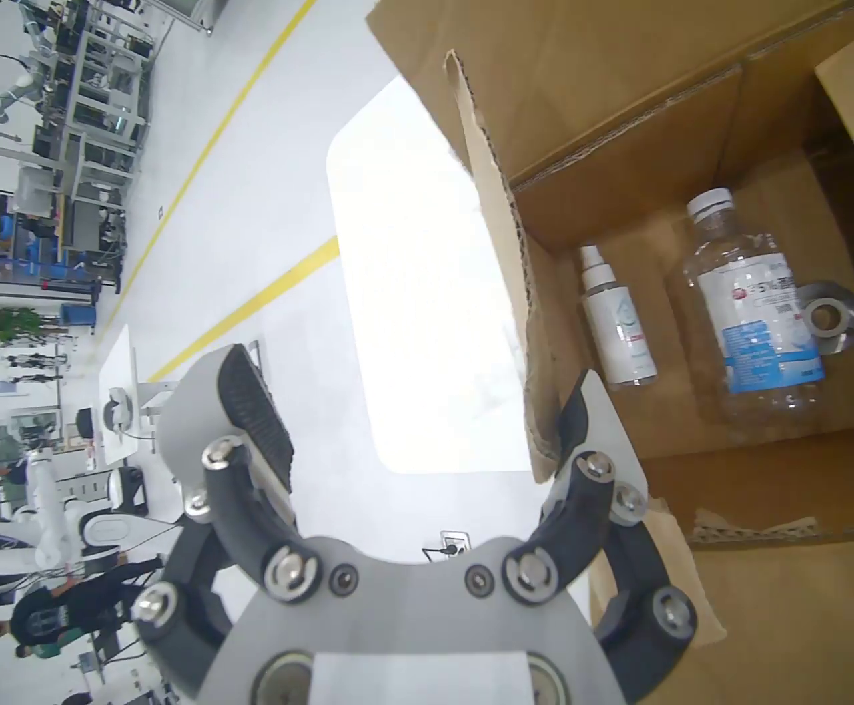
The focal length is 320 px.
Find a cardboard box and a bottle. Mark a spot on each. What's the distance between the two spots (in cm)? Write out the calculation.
Cardboard box: at (606, 113), depth ≈ 17.0 cm
Bottle: at (618, 334), depth ≈ 27.6 cm
Difference in the image plane ≈ 13.7 cm
Depth difference = 27.6 - 17.0 = 10.6 cm
Distance = √(difference in the image plane² + depth difference²) = √(13.7² + 10.6²) = 17.3 cm
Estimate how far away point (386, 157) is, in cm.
48.4
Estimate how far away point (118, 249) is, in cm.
361.6
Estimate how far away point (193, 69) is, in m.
2.442
